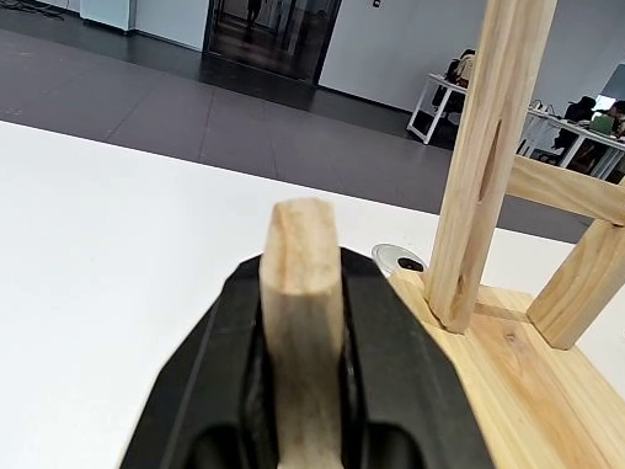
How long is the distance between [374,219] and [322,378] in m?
0.412

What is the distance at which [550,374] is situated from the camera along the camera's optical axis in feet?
0.837

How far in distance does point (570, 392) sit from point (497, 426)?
8.7 cm

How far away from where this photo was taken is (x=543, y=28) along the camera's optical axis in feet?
0.639

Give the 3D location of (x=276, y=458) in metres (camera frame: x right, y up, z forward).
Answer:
(-0.007, -0.042, 0.068)

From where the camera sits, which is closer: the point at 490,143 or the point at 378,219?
the point at 490,143

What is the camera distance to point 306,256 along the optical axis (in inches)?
2.54

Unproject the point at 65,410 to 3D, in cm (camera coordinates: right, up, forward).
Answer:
(-11.1, -8.0, 17.2)

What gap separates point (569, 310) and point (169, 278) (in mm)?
301

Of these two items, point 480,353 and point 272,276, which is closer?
point 272,276

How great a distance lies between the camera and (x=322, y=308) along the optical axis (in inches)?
2.37

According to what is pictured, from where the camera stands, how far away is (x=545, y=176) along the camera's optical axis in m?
0.231

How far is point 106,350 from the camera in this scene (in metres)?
0.204

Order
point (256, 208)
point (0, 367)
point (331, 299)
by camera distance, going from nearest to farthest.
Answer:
point (331, 299) < point (0, 367) < point (256, 208)

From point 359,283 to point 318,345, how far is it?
0.050 feet

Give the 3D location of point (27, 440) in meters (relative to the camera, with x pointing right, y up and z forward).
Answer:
(-0.118, -0.086, 0.157)

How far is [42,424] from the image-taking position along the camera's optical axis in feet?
0.538

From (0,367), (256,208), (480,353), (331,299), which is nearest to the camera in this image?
(331,299)

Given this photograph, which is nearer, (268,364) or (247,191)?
(268,364)

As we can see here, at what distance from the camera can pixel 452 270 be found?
0.245 meters

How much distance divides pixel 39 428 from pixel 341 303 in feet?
0.564

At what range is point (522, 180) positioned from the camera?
0.231 metres

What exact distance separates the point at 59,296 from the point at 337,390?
0.223 metres
